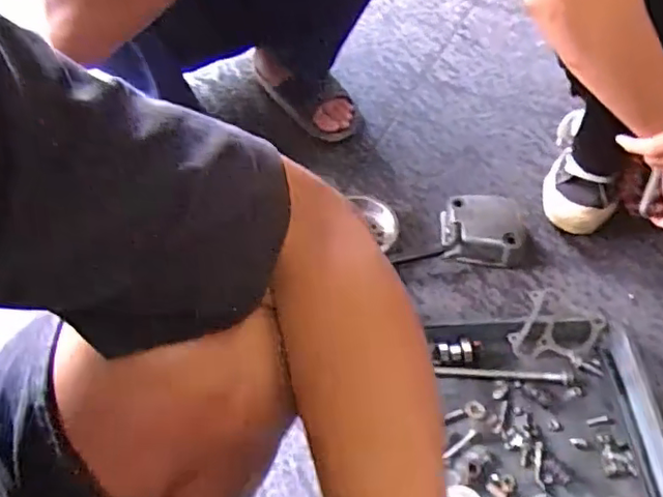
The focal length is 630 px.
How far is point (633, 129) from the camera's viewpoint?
0.67 m

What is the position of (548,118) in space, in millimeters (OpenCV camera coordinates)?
(380, -228, 1089)

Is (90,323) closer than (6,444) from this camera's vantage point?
Yes

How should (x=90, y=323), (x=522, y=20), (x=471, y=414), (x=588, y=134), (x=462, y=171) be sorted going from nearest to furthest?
1. (x=90, y=323)
2. (x=471, y=414)
3. (x=588, y=134)
4. (x=462, y=171)
5. (x=522, y=20)

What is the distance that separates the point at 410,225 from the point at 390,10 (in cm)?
60.5

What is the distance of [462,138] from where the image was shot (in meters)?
1.06

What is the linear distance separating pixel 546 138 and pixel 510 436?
1.752 ft

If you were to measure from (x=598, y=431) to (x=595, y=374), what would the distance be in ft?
0.23

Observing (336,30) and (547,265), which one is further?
(336,30)

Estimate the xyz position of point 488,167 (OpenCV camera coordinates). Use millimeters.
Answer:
(258, -134, 1026)

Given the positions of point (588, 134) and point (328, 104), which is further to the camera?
point (328, 104)

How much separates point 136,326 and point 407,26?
113.6 cm

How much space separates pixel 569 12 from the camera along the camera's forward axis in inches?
23.24

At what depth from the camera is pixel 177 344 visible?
293mm

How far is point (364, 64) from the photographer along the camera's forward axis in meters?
1.21

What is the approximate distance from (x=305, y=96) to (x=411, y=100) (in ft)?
0.65

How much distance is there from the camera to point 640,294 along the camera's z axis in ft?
2.81

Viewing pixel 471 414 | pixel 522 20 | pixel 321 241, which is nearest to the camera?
pixel 321 241

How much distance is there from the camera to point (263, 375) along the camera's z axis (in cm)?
32.1

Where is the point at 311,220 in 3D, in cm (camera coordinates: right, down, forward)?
(-1.0, -1.5, 32.4)

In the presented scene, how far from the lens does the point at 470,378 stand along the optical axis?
779 millimetres

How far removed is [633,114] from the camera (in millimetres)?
660

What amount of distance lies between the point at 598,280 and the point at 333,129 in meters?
0.49
